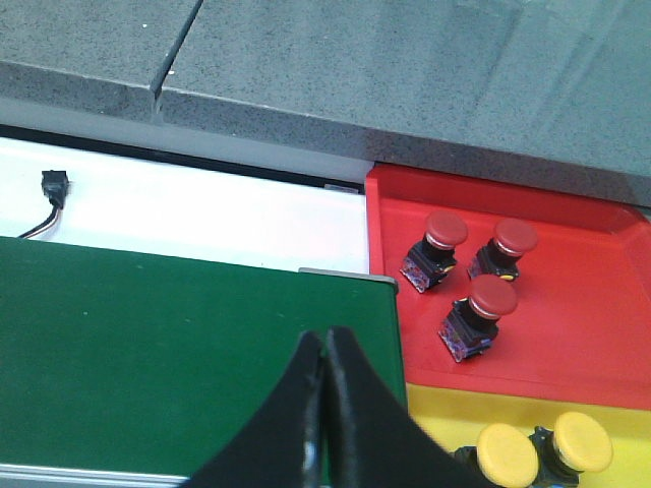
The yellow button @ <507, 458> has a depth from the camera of 0.303 m.
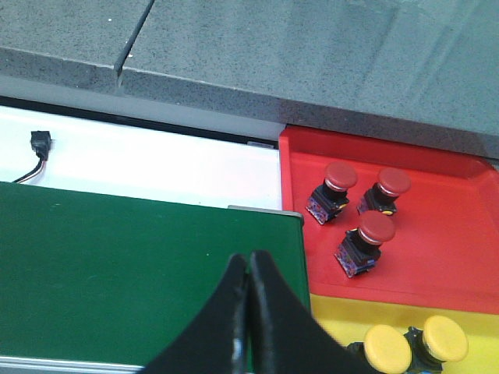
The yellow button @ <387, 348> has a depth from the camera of 0.304 m.
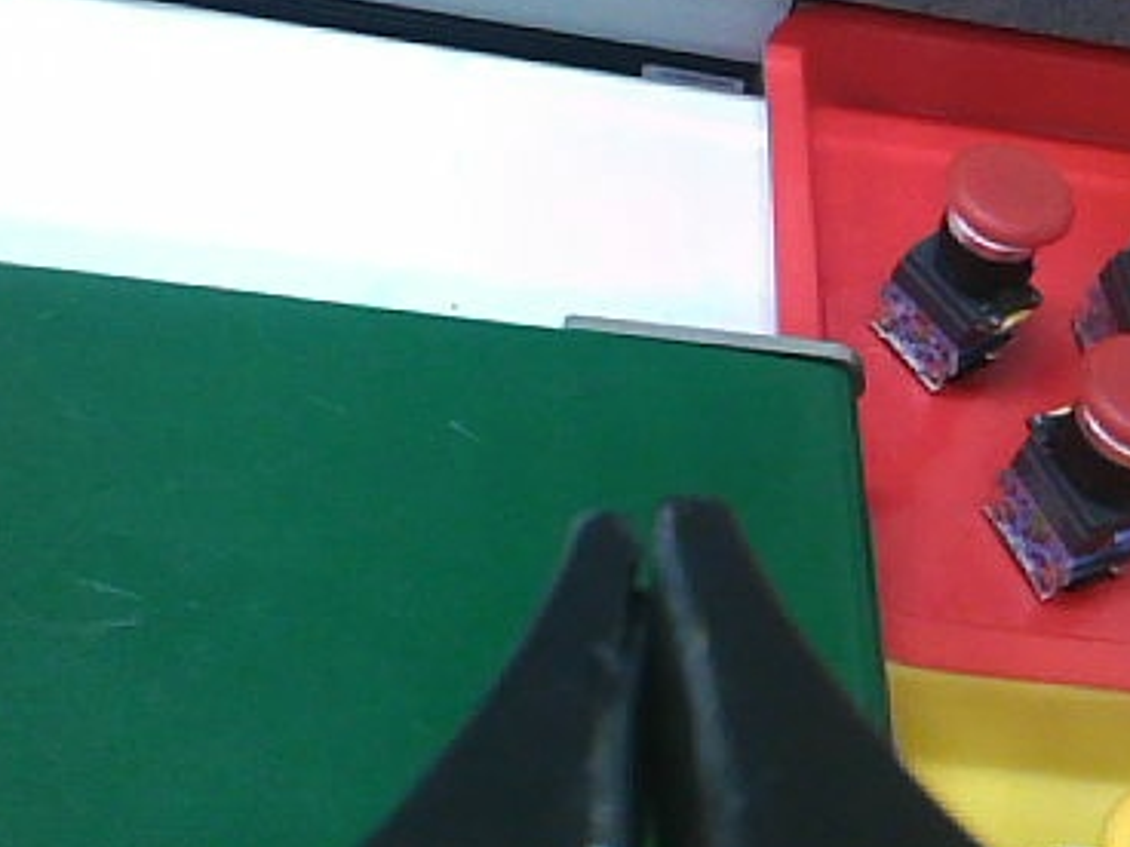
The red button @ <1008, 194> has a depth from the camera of 0.431 m.
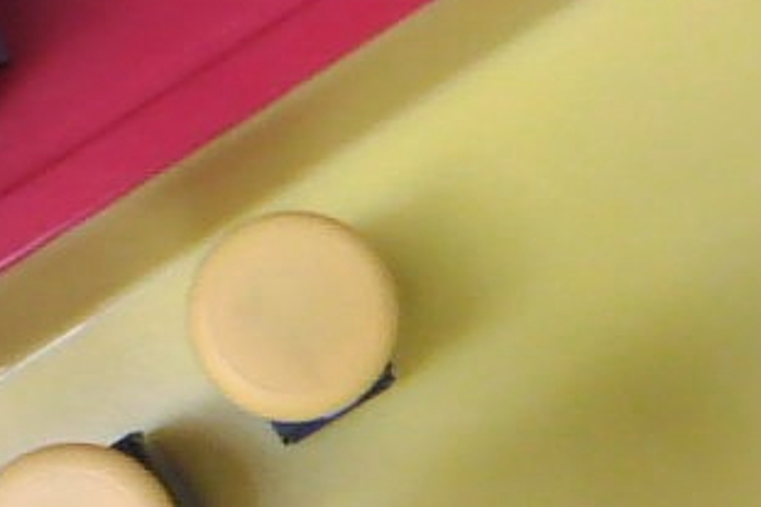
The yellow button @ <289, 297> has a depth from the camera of 0.218 m.
